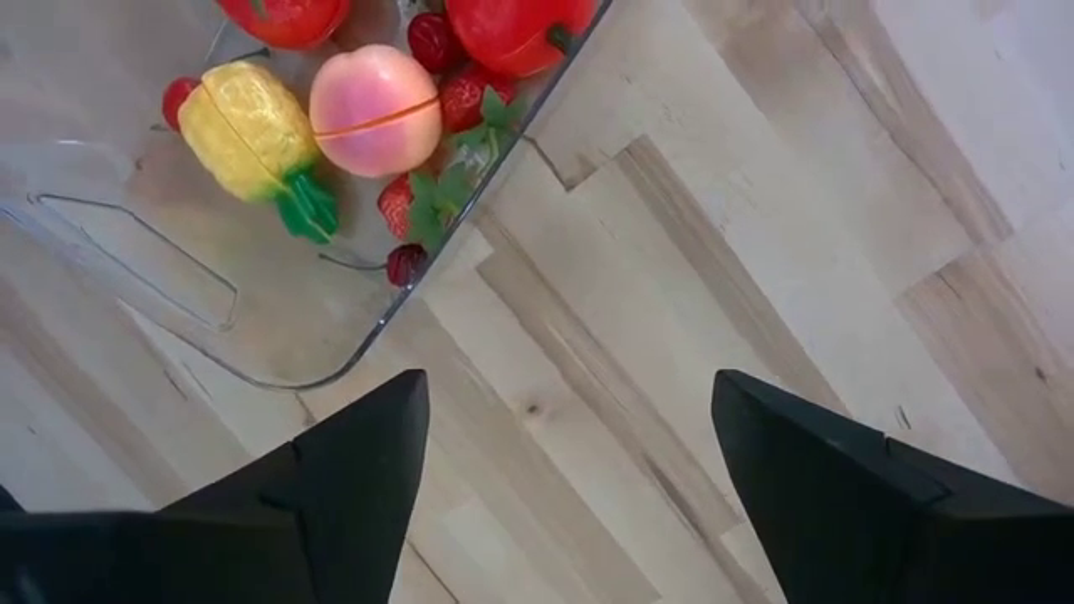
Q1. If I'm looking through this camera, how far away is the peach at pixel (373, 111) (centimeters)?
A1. 21.0 centimeters

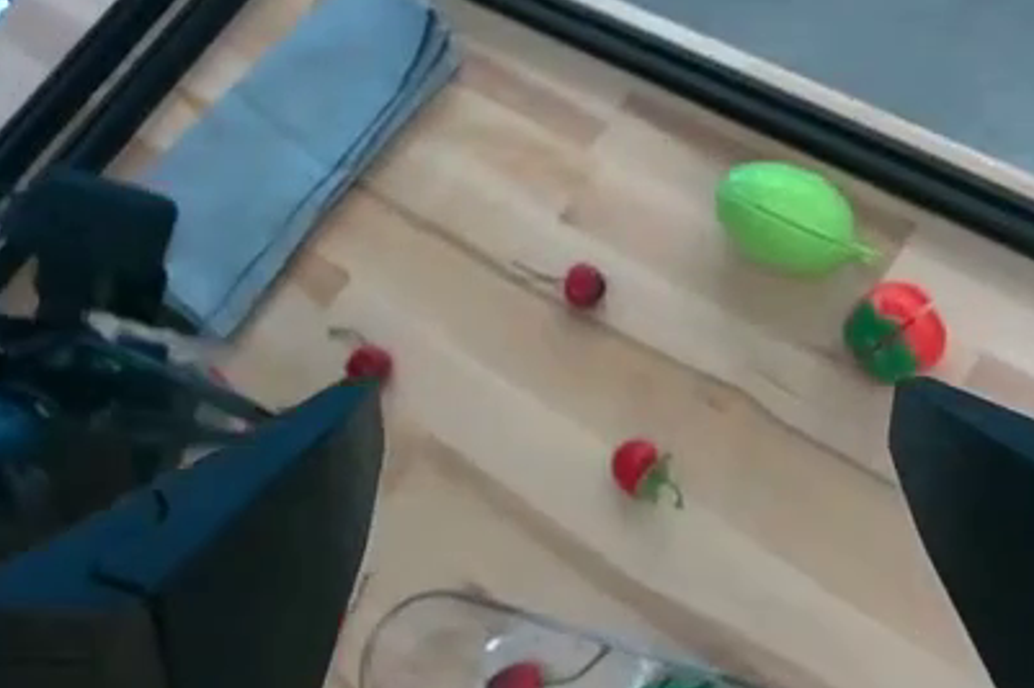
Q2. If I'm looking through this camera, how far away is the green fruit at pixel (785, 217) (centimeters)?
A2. 39.4 centimeters

